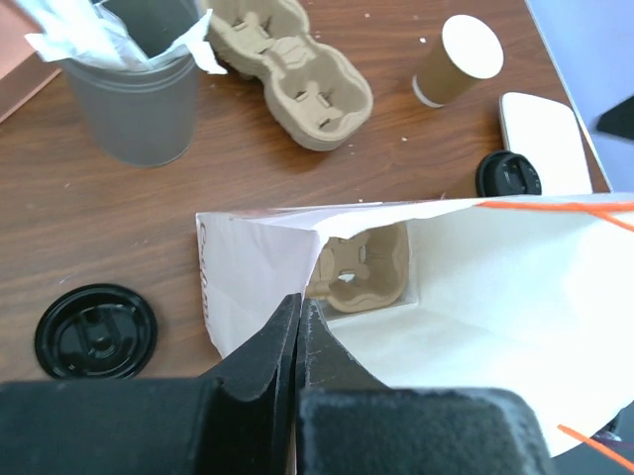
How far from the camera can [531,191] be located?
43.6cm

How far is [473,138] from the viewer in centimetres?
56.7

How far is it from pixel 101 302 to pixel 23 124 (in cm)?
19.3

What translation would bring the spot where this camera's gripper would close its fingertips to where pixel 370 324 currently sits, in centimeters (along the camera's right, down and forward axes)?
(5.3, 5.5, 21.9)

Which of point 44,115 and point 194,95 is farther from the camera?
point 44,115

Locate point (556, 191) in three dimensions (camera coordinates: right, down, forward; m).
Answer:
(0.341, -0.072, 0.560)

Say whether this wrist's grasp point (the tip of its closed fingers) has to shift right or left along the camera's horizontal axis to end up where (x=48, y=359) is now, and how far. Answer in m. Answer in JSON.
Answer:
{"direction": "left", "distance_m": 0.206}

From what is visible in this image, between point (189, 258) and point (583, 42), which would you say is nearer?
point (189, 258)

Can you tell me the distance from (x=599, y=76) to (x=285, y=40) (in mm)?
603

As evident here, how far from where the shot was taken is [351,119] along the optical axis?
0.421m

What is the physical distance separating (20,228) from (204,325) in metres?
0.188

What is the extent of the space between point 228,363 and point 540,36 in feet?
2.707

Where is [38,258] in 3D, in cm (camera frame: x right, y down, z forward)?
(-26.0, 1.7, 34.7)

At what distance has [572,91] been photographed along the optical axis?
0.728 m

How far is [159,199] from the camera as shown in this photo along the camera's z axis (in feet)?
1.298

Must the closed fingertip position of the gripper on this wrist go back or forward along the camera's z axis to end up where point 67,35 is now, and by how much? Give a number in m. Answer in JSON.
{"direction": "forward", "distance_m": 0.053}

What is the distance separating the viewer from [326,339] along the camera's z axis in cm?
10.0

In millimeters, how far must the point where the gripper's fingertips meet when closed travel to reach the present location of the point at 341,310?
246

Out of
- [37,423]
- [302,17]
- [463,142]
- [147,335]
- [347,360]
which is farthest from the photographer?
[463,142]

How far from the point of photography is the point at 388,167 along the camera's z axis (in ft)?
1.648

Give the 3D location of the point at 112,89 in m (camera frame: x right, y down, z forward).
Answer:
(-0.149, -0.107, 0.269)

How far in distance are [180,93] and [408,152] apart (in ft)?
1.024

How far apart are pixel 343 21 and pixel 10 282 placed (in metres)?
0.499

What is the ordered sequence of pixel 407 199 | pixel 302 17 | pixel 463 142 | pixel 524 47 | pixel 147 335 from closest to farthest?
pixel 147 335
pixel 302 17
pixel 407 199
pixel 463 142
pixel 524 47

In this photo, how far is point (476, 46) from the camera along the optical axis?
1.566 feet

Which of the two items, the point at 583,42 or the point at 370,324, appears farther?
the point at 583,42

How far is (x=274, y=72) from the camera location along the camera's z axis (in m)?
0.401
